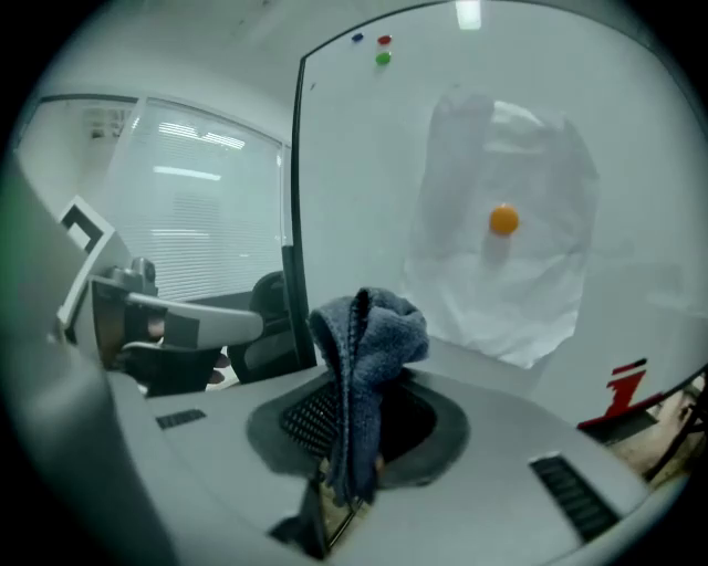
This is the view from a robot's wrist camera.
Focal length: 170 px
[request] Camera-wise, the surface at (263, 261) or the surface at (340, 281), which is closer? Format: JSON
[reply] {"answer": "surface at (340, 281)"}
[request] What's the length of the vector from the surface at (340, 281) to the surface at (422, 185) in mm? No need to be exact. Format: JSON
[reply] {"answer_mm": 169}
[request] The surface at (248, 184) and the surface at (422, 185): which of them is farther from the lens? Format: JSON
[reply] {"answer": "surface at (248, 184)"}
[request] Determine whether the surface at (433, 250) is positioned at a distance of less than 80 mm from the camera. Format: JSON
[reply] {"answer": false}
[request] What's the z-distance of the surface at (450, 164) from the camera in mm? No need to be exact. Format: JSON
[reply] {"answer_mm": 153}
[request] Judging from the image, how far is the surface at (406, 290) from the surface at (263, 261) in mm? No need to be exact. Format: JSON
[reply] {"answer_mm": 1273}
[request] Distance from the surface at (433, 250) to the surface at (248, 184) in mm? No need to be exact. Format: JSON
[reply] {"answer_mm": 1463}
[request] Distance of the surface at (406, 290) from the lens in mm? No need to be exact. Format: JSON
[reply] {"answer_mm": 198}
